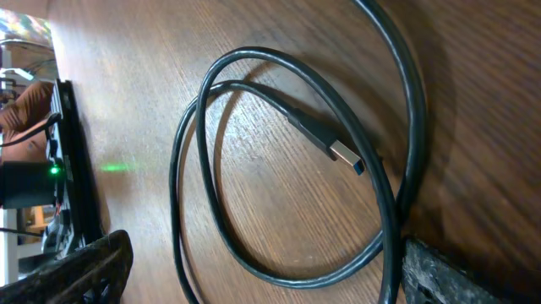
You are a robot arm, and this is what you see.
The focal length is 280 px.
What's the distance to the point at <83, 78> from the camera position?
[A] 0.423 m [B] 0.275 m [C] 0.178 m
[A]
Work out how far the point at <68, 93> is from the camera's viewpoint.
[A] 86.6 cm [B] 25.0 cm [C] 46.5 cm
[C]
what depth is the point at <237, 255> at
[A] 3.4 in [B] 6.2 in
[B]
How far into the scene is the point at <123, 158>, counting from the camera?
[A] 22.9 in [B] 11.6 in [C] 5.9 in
[B]
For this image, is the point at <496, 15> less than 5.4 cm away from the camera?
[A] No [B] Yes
[A]
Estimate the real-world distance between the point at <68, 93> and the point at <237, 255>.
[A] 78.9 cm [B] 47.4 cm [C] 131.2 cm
[B]
